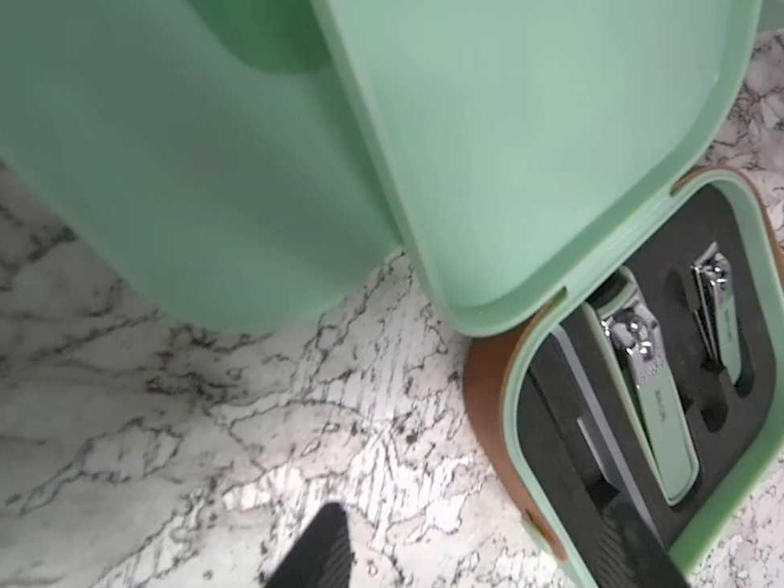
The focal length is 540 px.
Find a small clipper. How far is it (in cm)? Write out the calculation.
Pixel: (713, 268)
Endpoints: (708, 248), (723, 370)
Apparent size = sqrt((723 - 708)^2 + (370 - 248)^2) = 123 px
True size: about 3.9 cm
Distance from the camera = focal length * true size / apparent size = 540 * 3.9 / 123 = 17.1 cm
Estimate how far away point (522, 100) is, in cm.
9.6
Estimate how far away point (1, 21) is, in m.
0.07
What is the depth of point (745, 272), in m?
0.17
